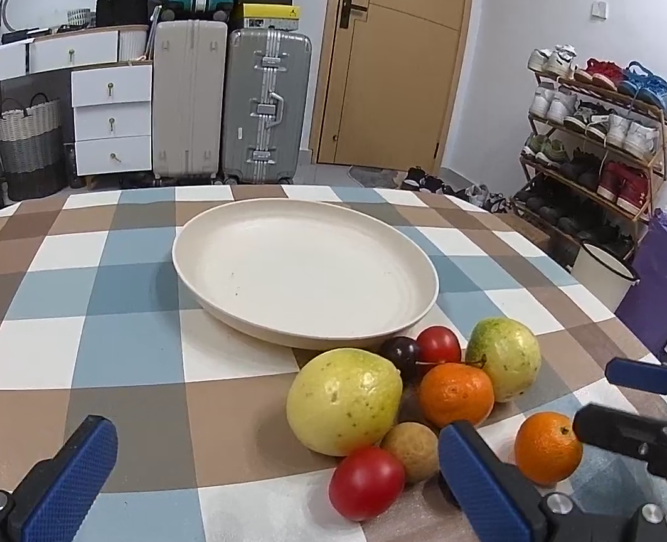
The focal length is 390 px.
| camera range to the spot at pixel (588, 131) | 5 ft |
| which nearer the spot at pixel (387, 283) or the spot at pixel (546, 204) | The spot at pixel (387, 283) |
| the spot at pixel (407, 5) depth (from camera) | 8 ft |
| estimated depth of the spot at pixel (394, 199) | 2 ft |
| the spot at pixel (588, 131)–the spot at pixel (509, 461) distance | 6 ft |
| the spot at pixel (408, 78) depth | 9 ft |
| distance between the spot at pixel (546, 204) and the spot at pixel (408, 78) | 5 ft |
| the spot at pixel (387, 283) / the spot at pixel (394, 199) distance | 1 ft |
